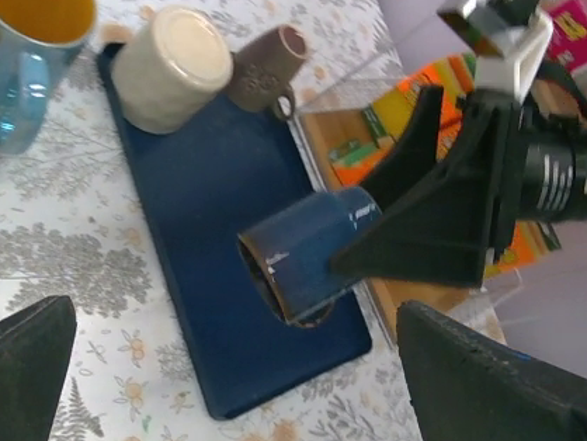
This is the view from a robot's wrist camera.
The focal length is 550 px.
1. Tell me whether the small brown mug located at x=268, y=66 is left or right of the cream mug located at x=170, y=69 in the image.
right
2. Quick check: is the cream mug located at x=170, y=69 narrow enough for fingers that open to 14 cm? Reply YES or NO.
YES
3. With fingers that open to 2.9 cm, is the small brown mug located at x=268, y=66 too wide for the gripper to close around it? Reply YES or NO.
YES
